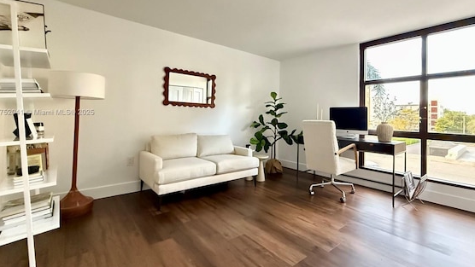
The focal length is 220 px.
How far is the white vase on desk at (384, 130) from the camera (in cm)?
310.2
